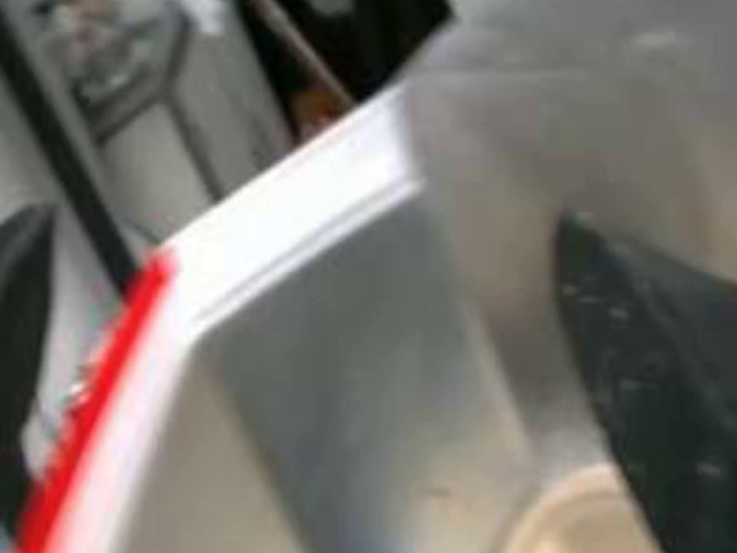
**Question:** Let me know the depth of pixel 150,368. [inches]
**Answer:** 12.2

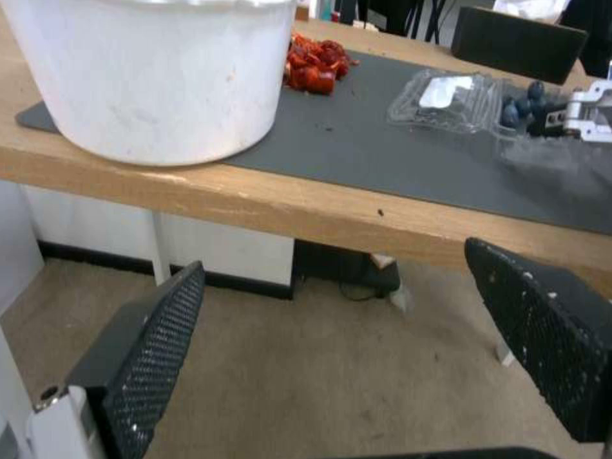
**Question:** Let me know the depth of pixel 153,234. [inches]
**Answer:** 39.5

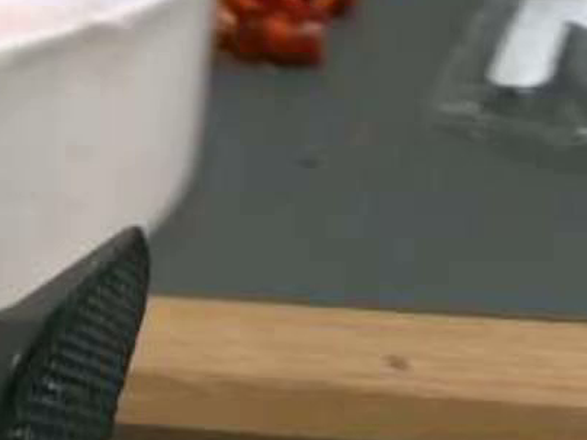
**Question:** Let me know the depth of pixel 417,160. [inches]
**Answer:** 14.2

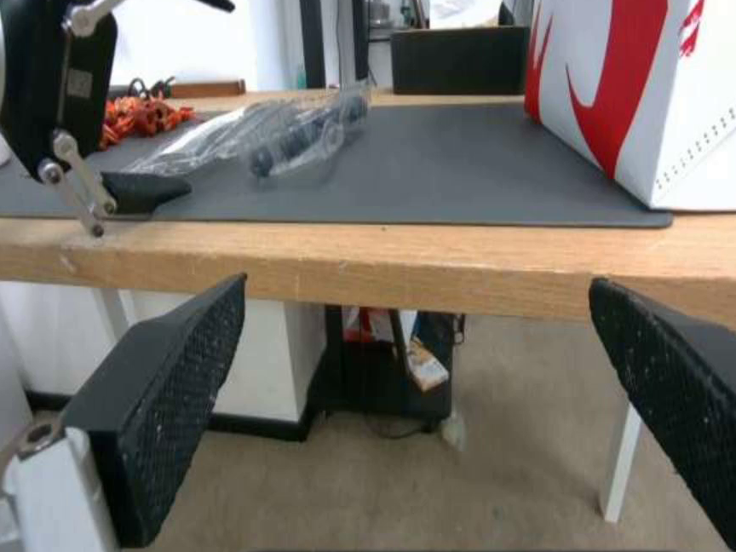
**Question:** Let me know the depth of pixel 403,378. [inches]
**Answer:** 50.3

